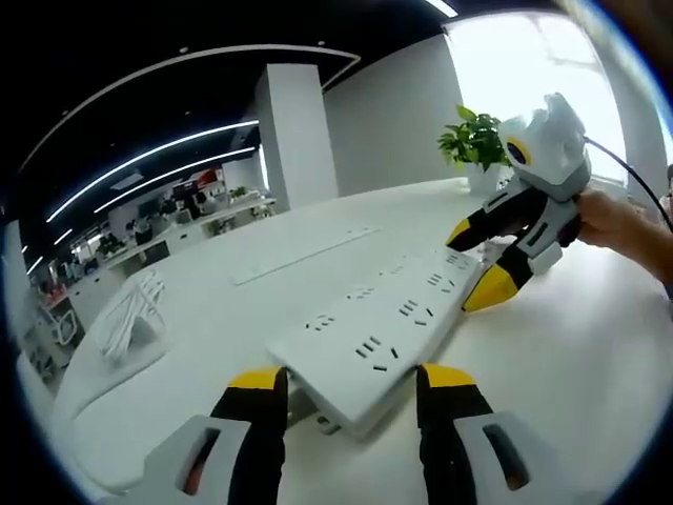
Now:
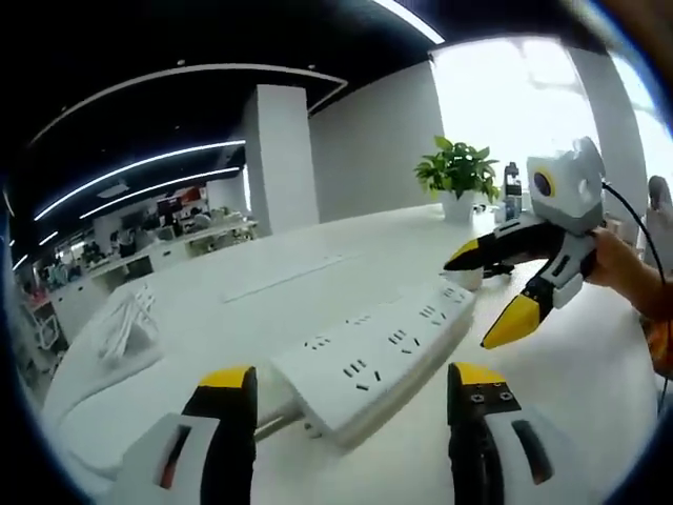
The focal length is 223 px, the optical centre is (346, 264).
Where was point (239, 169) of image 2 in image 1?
[255, 149]
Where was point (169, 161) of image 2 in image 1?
[183, 146]
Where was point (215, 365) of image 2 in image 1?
[218, 362]
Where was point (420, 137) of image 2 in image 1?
[440, 108]
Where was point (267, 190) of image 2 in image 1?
[284, 168]
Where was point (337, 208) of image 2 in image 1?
[358, 182]
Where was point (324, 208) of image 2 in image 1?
[344, 183]
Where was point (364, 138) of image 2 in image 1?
[381, 112]
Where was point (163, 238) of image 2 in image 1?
[180, 222]
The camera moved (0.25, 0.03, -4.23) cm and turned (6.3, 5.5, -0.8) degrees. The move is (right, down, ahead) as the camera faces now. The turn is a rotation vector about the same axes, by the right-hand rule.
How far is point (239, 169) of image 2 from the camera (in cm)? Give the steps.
Same point in image 1: (255, 149)
Lens distortion: too large to triangulate
Depth ≈ 444.4 cm
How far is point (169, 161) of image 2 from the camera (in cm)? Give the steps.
Same point in image 1: (183, 146)
Lens distortion: too large to triangulate
Depth ≈ 330.2 cm
